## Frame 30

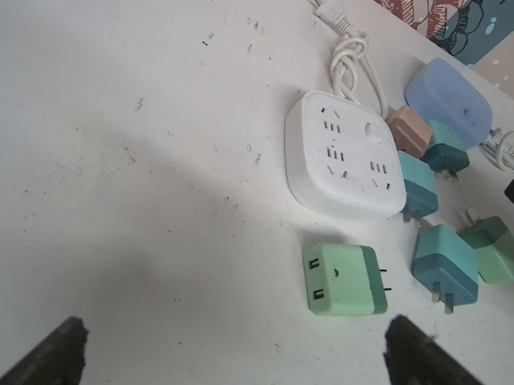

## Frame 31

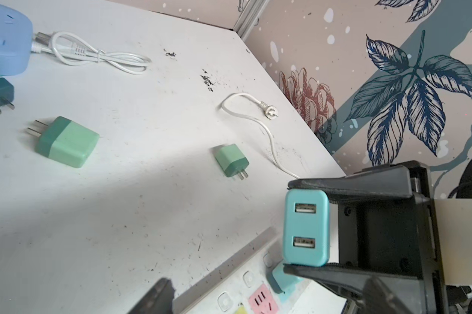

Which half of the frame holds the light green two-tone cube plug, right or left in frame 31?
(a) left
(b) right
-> (a)
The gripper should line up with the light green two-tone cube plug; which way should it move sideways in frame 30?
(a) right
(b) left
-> (a)
